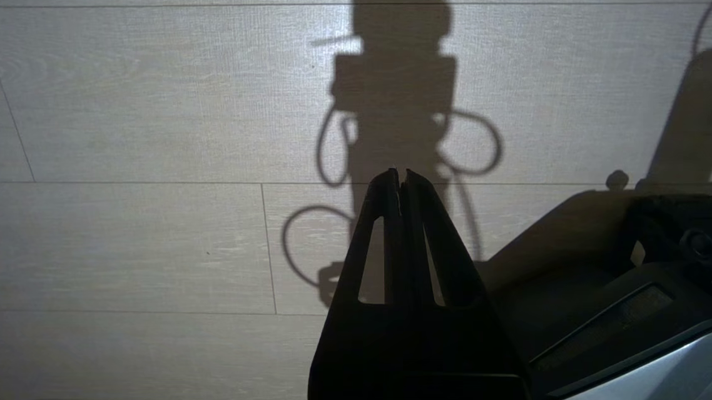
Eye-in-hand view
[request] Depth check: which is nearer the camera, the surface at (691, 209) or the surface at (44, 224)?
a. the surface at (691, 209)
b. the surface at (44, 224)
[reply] a. the surface at (691, 209)
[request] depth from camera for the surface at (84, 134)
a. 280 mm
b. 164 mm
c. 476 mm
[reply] c. 476 mm
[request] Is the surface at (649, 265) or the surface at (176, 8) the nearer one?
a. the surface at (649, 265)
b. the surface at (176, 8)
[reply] a. the surface at (649, 265)
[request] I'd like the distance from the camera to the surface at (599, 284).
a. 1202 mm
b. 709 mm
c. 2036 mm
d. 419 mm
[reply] d. 419 mm
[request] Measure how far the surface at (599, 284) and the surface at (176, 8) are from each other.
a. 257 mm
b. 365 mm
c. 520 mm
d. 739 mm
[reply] c. 520 mm
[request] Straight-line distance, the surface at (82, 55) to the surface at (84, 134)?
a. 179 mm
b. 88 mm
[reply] b. 88 mm
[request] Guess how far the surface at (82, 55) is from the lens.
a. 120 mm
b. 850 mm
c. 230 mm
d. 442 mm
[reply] d. 442 mm
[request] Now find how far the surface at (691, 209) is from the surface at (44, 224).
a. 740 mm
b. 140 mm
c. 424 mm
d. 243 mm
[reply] a. 740 mm
